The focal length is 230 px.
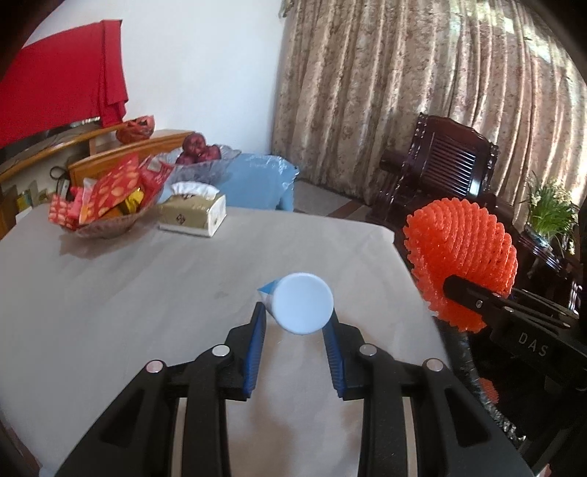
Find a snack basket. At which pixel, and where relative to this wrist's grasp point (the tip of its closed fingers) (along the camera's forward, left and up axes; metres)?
[103, 205], offset (0.150, 0.331, 0.112)

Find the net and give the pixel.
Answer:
(462, 256)

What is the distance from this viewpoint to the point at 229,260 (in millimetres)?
348

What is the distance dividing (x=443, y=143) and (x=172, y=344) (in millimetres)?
1869

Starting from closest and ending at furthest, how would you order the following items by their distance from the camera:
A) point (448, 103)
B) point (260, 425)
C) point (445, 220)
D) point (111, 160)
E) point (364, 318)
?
point (445, 220), point (260, 425), point (364, 318), point (111, 160), point (448, 103)

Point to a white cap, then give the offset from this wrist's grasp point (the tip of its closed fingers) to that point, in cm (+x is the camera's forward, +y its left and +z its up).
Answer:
(303, 303), offset (-4.2, -0.4, 1.4)

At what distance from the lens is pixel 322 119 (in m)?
1.88

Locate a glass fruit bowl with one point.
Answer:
[207, 165]

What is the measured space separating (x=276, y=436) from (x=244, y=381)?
15.3cm

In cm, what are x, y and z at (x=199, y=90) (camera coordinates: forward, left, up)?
(137.5, 77.4, 130.1)

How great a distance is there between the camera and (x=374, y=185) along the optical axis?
1854 millimetres

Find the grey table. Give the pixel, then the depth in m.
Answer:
(128,294), 0.254 m

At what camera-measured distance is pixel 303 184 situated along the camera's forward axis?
7.111 feet

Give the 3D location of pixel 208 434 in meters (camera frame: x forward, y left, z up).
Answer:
(0.039, 0.022, -0.047)

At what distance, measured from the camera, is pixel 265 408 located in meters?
0.17

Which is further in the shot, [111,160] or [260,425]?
[111,160]

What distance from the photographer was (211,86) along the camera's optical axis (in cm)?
144.0

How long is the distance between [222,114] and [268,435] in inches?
86.06

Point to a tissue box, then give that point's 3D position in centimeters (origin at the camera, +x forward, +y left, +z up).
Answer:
(193, 214), at (36.6, 17.8, 6.3)

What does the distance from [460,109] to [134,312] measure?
6.837 ft

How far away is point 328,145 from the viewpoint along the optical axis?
6.434 feet

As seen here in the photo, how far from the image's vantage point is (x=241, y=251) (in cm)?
36.9

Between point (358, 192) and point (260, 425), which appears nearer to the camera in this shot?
point (260, 425)
